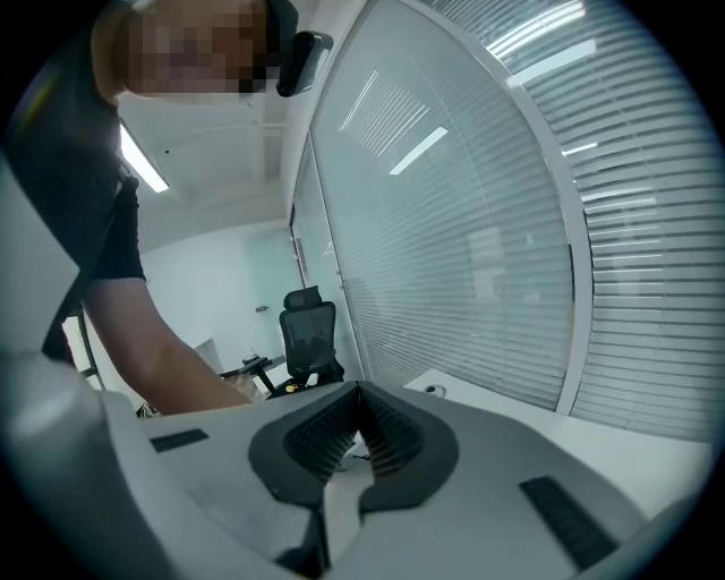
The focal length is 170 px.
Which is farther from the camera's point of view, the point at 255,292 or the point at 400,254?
the point at 255,292

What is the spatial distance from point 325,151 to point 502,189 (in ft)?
3.552

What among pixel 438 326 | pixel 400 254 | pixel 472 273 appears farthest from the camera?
pixel 400 254

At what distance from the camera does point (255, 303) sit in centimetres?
260.0

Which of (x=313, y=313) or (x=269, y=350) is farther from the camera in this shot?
(x=269, y=350)

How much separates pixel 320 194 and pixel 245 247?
221.9 cm

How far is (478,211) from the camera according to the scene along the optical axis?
0.318 meters

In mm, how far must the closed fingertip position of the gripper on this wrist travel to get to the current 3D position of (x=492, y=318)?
402

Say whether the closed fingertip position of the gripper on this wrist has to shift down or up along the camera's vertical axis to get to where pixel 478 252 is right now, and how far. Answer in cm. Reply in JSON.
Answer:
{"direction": "up", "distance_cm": 15.7}

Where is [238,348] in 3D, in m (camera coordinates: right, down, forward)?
(-2.066, 0.859, 2.432)

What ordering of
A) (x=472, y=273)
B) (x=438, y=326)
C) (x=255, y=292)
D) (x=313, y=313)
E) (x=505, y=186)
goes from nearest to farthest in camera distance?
(x=505, y=186), (x=472, y=273), (x=438, y=326), (x=313, y=313), (x=255, y=292)

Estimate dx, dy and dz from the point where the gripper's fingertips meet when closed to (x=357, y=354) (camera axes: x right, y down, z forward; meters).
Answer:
(-0.031, 0.353, 1.073)

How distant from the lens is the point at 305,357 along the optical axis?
1273 mm

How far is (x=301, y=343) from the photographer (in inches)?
51.08

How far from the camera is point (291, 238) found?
293.0 cm

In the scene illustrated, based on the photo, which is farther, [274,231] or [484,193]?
[274,231]

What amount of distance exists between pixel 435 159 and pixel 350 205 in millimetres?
516

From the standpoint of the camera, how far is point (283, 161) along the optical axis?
2.137 meters

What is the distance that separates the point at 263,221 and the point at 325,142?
8.018ft

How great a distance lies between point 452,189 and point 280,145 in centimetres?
325.1

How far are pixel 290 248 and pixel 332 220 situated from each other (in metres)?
2.217

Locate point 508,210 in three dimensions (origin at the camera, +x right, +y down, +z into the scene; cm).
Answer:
(29.2, -17.4, 26.2)

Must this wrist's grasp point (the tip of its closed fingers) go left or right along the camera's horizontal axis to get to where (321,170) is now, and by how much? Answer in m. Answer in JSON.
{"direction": "left", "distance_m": 0.280}

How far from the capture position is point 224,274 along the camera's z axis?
2387mm

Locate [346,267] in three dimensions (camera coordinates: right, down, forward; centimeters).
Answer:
(-10.2, -17.7, 104.0)

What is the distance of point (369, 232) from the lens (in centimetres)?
71.9

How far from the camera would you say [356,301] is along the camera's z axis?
102.5 cm
